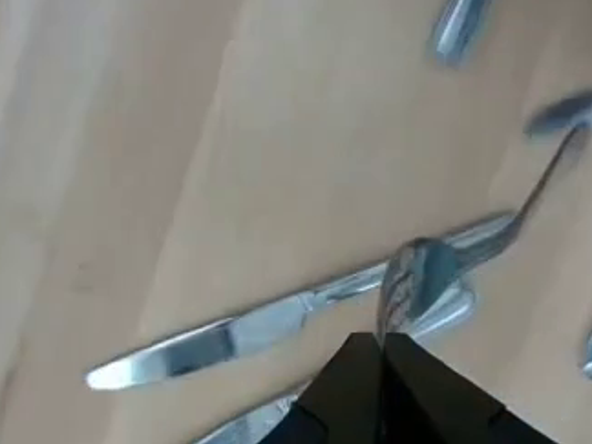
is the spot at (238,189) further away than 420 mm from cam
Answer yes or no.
No.
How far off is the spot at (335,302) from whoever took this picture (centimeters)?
28.4 cm.
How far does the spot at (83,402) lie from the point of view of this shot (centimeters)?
27.6 cm.
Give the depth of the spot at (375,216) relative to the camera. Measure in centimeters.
28.2 cm.
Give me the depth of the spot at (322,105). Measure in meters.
0.273 m.
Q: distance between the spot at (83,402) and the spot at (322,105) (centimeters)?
17.9 cm.
